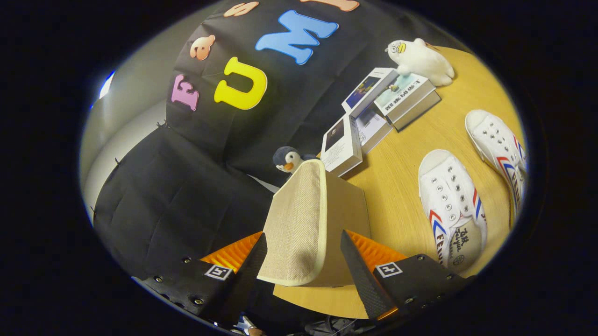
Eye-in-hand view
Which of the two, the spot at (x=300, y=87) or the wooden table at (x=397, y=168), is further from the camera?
The more distant is the spot at (x=300, y=87).

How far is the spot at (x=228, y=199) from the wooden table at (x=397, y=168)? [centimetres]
Somewhere around 94.3 cm.

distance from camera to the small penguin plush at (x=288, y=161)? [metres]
The camera is 0.538 m from the small penguin plush at (x=288, y=161).

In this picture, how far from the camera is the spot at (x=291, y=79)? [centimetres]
Depth: 62.0 cm.

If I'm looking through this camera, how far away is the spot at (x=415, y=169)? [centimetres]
Roughly 25.4 cm.

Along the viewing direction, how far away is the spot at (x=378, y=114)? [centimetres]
The depth is 40.5 cm.

